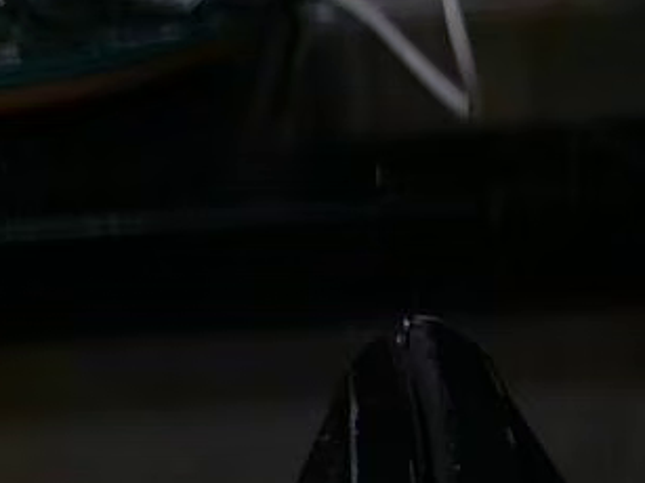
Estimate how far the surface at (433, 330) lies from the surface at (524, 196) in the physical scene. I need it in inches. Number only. 7.9
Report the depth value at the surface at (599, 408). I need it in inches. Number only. 13.9
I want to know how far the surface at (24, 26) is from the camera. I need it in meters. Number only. 0.447
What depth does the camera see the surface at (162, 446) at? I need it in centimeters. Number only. 37.0
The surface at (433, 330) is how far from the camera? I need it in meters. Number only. 0.095
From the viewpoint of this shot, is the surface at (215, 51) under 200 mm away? No
